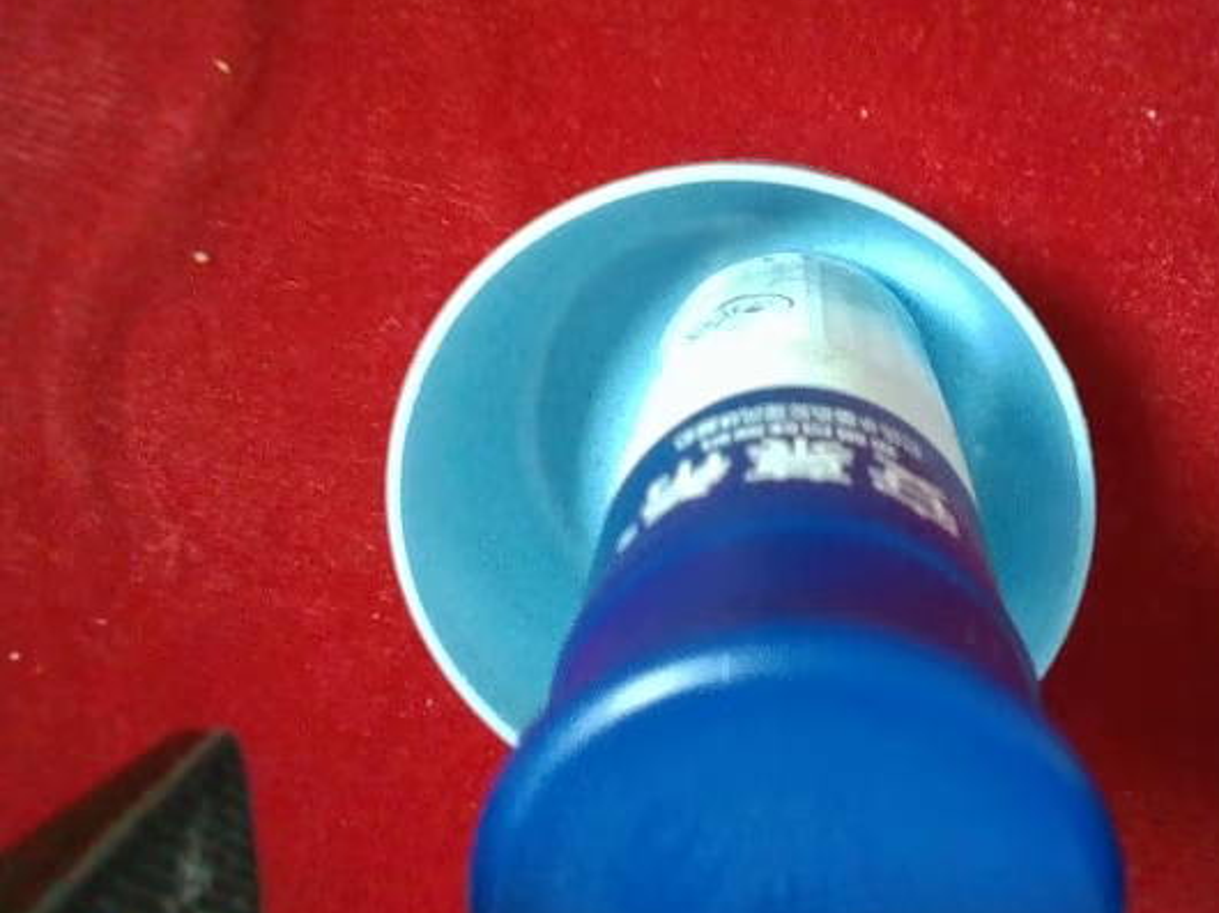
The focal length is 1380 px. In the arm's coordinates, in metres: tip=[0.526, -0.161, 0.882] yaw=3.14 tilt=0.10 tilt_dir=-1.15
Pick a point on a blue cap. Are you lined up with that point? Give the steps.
Blue cap: pixel (790, 815)
Where the gripper would land: (784, 824)
Offset right in the picture ≈ 0.001 m
Offset up in the picture ≈ 0.011 m
Picture right, in the arm's axes = (cos(yaw), sin(yaw)) = (cos(3.14), sin(3.14)) = (-1.000, 0.002)
Picture up, in the arm's axes = (-sin(yaw), cos(yaw)) = (-0.002, -1.000)
Move = offset right × picture right + offset up × picture up = 0.001 × (-1.000, 0.002) + 0.011 × (-0.002, -1.000) = (-0.001, -0.011) m
New position = tip + move = (0.526, -0.161) + (-0.001, -0.011) = (0.525, -0.172) m
Length of the move = √((-0.001)² + (-0.011)²) = 0.011 m
Lined up (within 0.02 m)? 0.011 < 0.02, so yes
